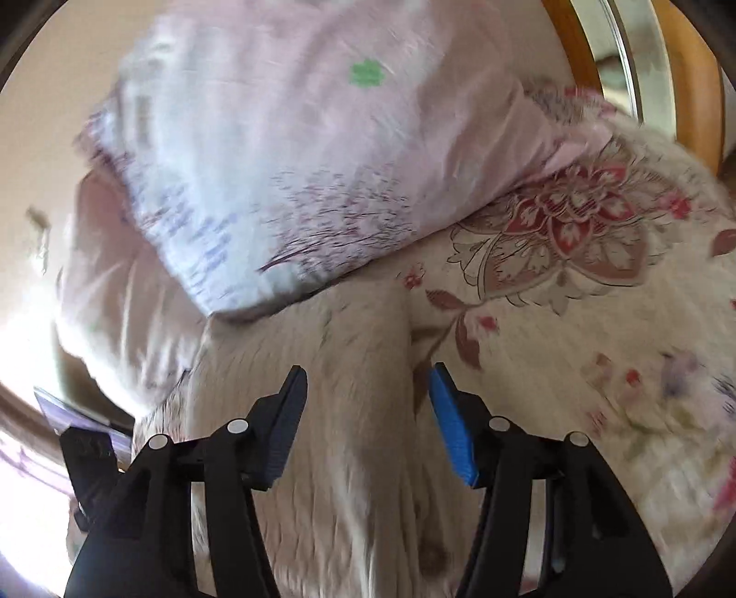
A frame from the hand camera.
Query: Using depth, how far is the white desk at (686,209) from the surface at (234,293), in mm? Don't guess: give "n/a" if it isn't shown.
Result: n/a
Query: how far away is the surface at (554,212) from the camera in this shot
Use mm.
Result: 161
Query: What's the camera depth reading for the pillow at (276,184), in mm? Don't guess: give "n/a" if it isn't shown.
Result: 188
